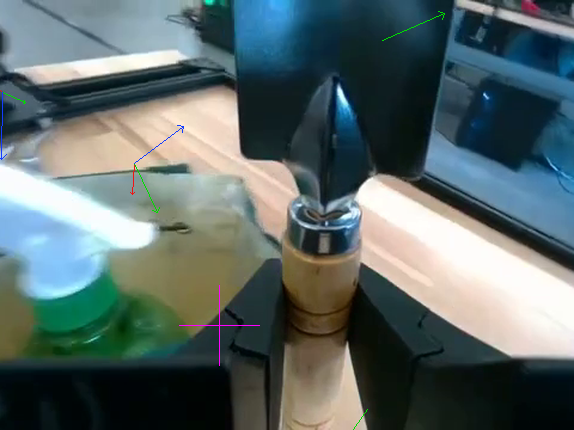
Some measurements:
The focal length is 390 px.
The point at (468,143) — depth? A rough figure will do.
2.9 m

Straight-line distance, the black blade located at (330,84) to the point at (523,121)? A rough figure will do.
3.1 m

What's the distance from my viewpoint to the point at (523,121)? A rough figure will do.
2.6 m

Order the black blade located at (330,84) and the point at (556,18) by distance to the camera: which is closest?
the black blade located at (330,84)

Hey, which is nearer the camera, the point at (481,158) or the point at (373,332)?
the point at (373,332)

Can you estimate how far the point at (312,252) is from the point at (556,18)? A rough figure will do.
3.2 m

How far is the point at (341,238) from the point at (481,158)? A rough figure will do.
3.1 m

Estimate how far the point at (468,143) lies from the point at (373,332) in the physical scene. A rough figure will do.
3.1 m

